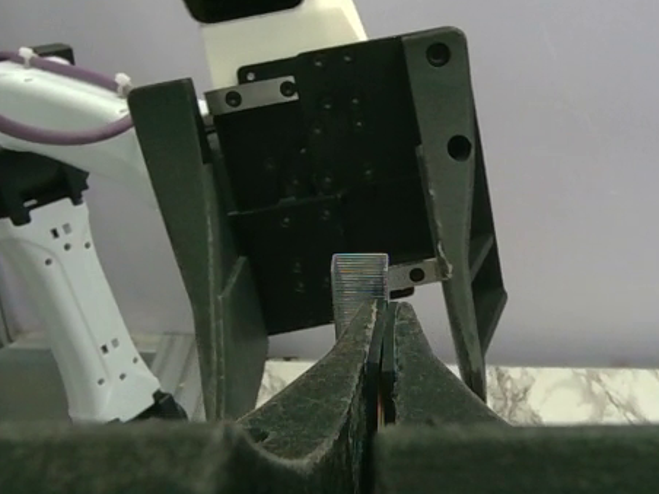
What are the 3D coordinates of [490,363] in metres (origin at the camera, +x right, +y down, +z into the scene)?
(0.238, 0.171, 0.913)

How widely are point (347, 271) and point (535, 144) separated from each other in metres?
0.668

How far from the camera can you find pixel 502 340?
0.904 m

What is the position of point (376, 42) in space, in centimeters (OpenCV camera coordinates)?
(1.6, -6.9, 21.3)

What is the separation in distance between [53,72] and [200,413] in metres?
0.457

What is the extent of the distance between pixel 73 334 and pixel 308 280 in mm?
363

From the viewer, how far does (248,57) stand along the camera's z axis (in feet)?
0.755

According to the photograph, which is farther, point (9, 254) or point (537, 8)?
point (537, 8)

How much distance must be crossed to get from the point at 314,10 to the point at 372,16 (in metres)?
0.497

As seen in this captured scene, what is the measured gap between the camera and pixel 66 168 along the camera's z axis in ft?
1.722

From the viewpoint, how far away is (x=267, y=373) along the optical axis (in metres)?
0.855

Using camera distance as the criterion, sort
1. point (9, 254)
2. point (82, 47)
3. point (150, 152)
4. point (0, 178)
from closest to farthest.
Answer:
1. point (150, 152)
2. point (0, 178)
3. point (9, 254)
4. point (82, 47)

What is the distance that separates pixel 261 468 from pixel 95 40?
2.515ft

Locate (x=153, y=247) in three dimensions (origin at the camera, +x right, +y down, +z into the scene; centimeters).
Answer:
(-22.2, -0.1, 85.0)

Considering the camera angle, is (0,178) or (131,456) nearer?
(131,456)

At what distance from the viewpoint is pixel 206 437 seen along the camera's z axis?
3.5 centimetres

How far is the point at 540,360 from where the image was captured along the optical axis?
3.021ft

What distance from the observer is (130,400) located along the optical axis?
572mm

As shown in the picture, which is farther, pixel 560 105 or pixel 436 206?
pixel 560 105

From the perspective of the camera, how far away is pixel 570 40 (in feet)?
2.271

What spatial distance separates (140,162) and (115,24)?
0.396 m

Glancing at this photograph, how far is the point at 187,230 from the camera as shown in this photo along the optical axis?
204 mm

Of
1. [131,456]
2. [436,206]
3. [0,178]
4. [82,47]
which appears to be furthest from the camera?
[82,47]
